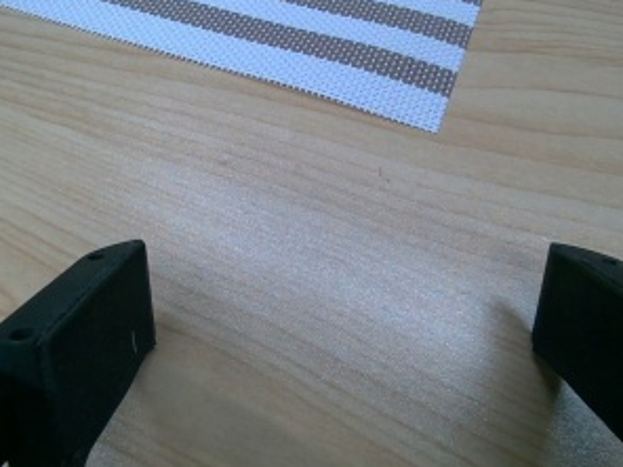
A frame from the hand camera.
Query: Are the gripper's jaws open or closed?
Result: The gripper's jaws are open, with a wide gap between them.
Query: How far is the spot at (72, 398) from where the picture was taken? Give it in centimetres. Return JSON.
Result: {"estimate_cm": 6.1}
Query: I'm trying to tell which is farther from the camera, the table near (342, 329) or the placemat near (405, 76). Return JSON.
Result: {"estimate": "placemat"}
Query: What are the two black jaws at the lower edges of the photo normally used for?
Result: Gripping and picking up objects
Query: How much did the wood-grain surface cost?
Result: The photo can't show what the surface cost, so I can't tell.
